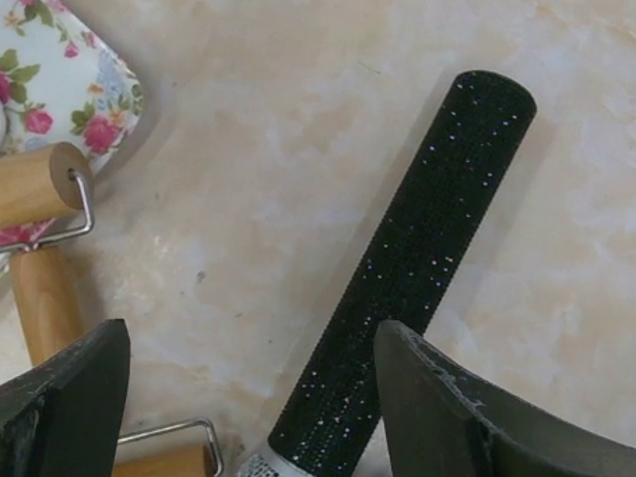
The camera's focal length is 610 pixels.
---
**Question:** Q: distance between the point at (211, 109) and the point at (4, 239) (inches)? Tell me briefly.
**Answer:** Looks like 4.6 inches.

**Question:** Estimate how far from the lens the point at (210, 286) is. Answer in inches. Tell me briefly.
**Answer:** Close to 11.3 inches.

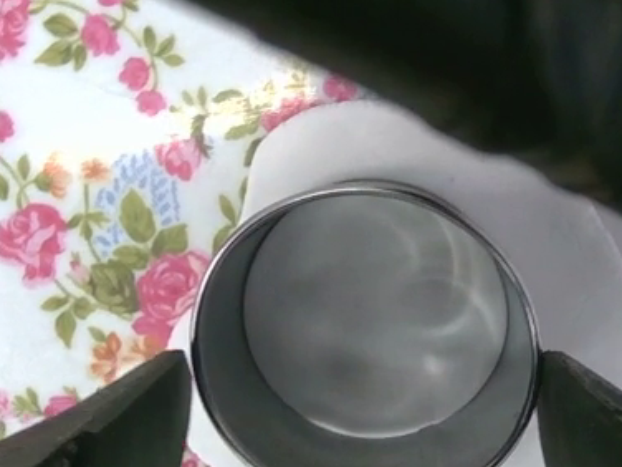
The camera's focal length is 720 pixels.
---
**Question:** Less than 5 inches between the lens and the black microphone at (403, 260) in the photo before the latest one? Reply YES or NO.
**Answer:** NO

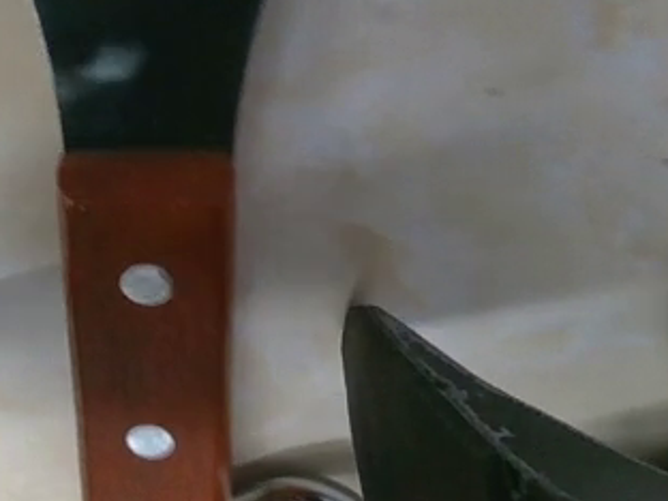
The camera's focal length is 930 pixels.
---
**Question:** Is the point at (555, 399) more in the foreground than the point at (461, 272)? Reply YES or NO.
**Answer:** NO

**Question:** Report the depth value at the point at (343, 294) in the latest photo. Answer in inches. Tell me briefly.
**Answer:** The depth is 6.0 inches.

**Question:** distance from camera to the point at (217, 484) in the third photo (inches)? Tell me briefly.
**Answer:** That's 5.7 inches.

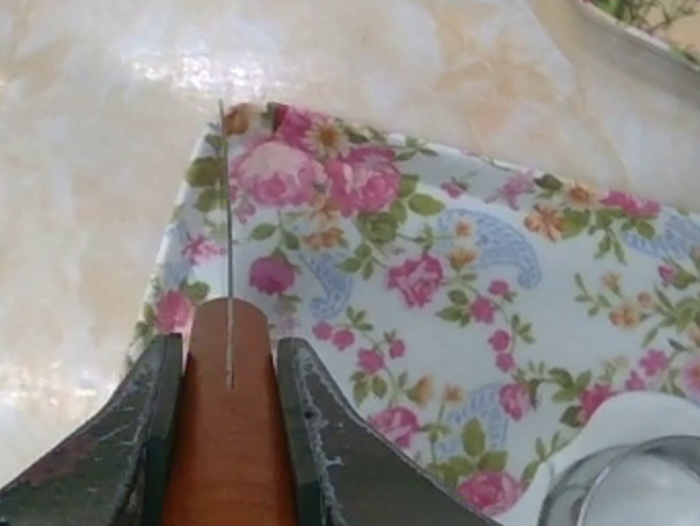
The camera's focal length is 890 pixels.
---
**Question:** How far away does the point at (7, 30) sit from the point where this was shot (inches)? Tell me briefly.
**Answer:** The point at (7, 30) sits about 12.7 inches away.

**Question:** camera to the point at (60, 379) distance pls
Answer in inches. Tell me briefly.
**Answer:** Its depth is about 11.7 inches.

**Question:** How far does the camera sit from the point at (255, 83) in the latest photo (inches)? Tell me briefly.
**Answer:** Roughly 12.9 inches from the viewpoint.

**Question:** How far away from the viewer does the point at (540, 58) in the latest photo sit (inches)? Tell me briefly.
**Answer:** 13.4 inches or so.

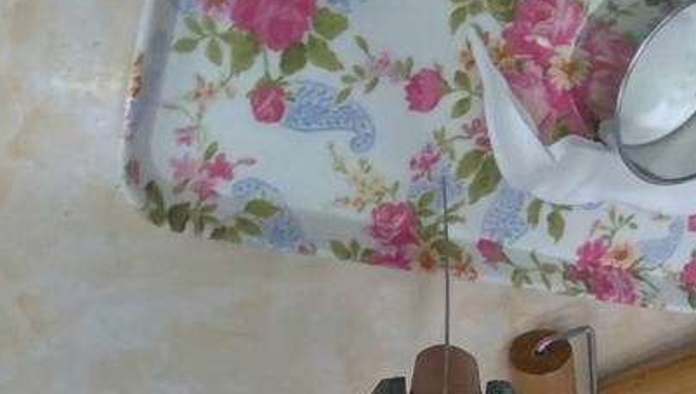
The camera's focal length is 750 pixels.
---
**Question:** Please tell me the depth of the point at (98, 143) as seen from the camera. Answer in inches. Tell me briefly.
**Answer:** Maybe 10.2 inches.

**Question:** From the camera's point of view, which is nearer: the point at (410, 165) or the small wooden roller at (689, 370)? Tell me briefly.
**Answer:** The point at (410, 165), it seems.

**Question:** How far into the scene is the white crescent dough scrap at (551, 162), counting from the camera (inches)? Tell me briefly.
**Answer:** It's 11.7 inches away.

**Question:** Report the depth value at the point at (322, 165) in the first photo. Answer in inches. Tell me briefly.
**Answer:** The camera is 11.5 inches from the point at (322, 165) in the first photo.

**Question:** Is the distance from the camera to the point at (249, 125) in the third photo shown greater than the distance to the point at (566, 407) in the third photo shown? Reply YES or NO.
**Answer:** NO

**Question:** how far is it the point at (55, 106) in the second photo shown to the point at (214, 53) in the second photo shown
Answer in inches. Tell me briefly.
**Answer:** Estimated: 1.6 inches.

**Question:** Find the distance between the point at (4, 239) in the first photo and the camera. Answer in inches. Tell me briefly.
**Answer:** About 11.0 inches.

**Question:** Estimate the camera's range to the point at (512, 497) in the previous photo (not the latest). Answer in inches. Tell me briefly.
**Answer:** I'd estimate 11.8 inches.

